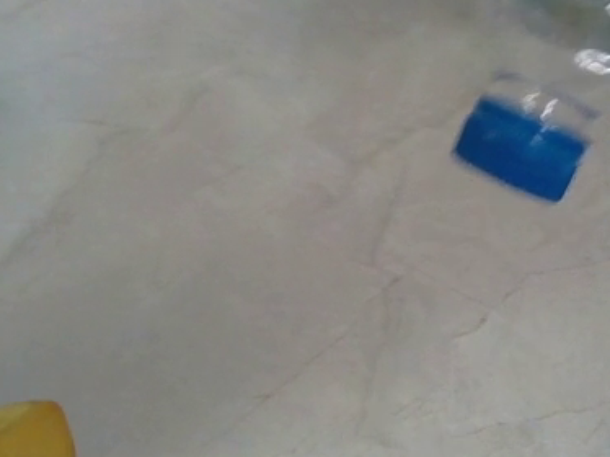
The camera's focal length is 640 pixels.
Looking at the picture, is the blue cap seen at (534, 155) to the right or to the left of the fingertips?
right
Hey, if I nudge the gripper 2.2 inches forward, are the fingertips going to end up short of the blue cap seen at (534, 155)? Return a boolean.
True
